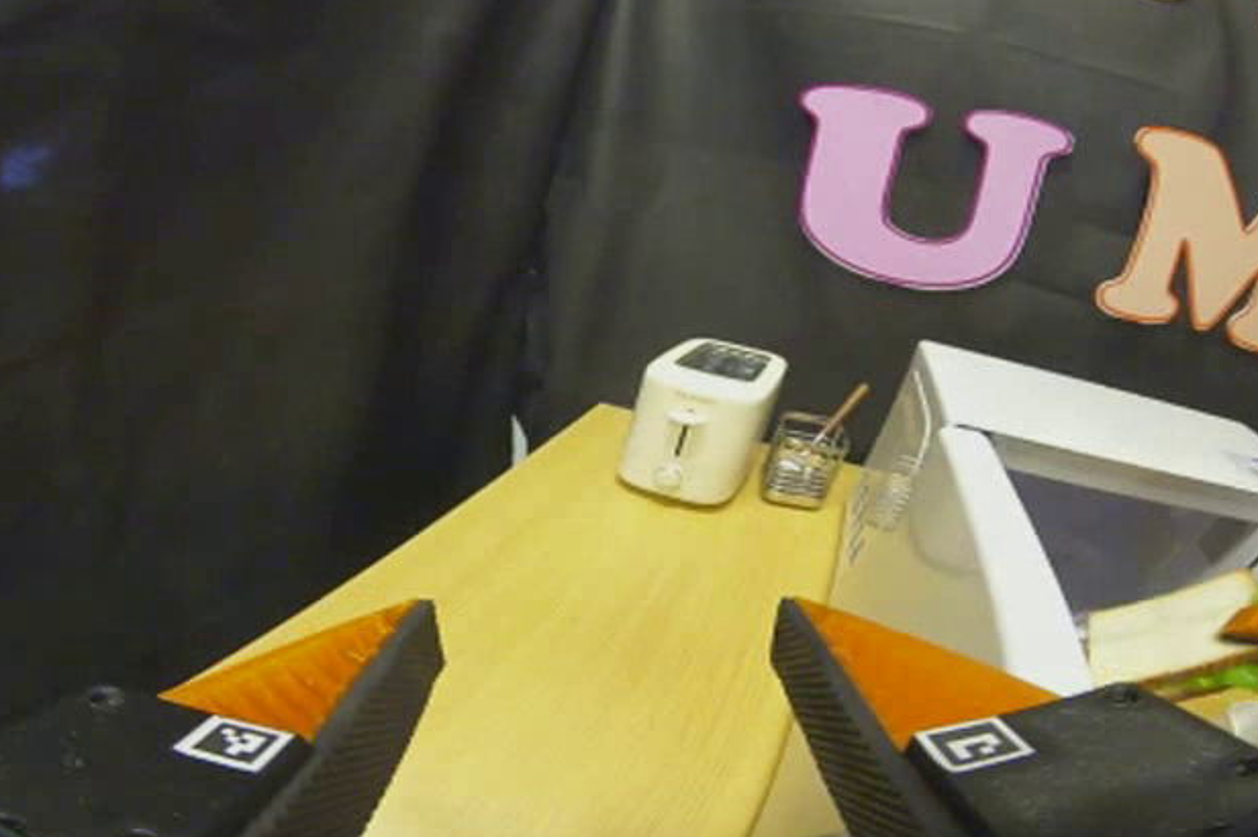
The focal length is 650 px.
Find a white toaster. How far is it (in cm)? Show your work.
Position in the image: (701, 421)
Edges: (636, 402), (759, 439)
Size in pixels = sqrt((759 - 636)**2 + (439 - 402)**2) = 128 px
Actual size ~ 12.8 cm
Distance = focal length * actual size / size in pixels = 650 * 12.8 / 128 = 65.0 cm
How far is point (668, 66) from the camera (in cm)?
75.2
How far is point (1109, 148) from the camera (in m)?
0.566
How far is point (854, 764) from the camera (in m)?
0.085
